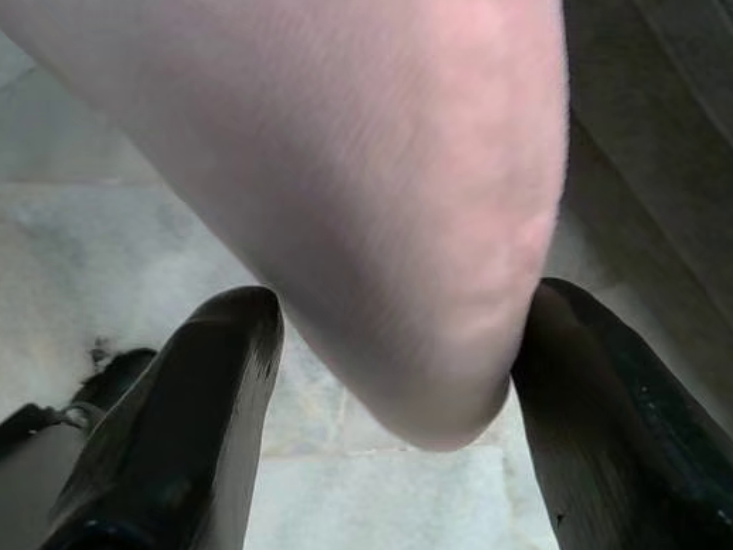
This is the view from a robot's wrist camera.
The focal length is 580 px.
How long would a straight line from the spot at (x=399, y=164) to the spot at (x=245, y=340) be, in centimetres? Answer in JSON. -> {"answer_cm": 2.7}
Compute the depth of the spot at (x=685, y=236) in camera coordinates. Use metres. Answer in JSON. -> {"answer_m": 0.526}
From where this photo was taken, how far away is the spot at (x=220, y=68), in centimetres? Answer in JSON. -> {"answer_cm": 5.9}
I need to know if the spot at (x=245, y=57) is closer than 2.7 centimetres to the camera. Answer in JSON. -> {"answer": false}
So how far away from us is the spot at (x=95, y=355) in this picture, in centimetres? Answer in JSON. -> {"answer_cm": 59.3}
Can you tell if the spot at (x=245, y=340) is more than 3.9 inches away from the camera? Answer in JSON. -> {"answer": false}
